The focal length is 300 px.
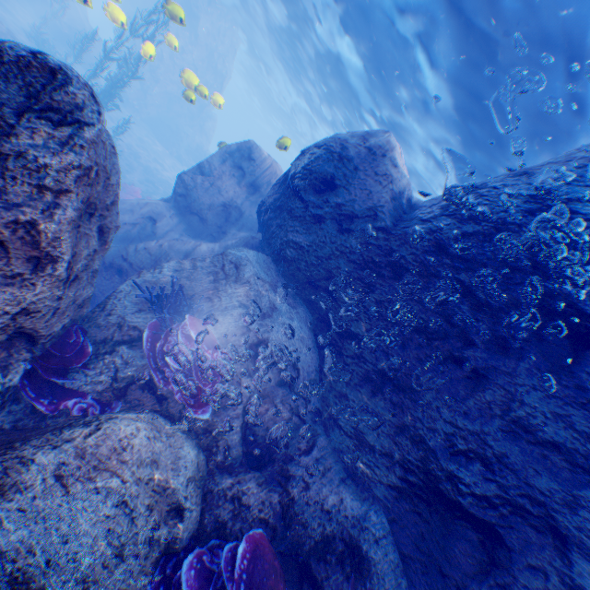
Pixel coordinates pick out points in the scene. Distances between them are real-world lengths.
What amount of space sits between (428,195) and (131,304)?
1829cm

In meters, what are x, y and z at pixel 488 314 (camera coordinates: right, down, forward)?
(2.82, 0.29, 4.30)

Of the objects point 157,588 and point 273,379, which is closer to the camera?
point 157,588

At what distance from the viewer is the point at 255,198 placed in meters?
10.7

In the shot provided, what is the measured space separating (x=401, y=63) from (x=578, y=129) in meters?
7.02

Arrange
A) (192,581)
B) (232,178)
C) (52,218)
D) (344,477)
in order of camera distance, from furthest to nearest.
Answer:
(232,178) > (344,477) > (192,581) > (52,218)

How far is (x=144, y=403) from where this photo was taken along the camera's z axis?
4059 mm

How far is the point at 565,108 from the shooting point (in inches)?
293

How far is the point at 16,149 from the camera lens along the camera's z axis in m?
2.33

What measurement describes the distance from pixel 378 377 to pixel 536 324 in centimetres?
235

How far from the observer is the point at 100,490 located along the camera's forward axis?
2.39m

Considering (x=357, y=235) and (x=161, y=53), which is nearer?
(x=357, y=235)

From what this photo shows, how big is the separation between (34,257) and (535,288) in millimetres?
5783

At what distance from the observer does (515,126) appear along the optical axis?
9.09 meters

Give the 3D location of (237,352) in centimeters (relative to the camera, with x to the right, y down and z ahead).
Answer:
(-96, 96, 493)

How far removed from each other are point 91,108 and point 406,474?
17.9 feet

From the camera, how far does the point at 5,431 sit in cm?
309

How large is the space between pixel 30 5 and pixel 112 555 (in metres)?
38.8

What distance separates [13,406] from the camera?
323 cm

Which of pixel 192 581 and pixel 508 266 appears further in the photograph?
pixel 508 266

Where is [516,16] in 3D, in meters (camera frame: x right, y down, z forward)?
(5.19, -6.53, 6.91)

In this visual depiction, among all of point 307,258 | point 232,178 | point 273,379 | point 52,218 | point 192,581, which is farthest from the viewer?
point 232,178

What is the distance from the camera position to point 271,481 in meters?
4.04
